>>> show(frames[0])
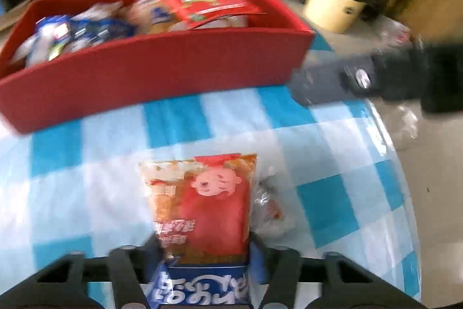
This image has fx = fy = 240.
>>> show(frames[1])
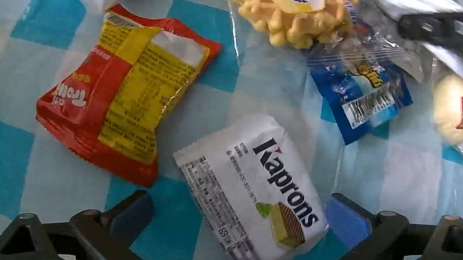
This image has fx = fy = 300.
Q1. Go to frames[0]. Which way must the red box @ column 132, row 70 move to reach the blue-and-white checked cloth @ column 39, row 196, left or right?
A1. Left.

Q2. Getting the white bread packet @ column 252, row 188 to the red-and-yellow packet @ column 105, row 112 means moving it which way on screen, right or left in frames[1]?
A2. Left.

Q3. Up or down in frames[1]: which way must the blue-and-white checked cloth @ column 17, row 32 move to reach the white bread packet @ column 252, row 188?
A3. Down.

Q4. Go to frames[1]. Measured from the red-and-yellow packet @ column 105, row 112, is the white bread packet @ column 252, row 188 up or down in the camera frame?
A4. Down.

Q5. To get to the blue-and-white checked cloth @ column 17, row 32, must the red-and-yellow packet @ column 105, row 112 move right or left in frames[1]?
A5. Left.

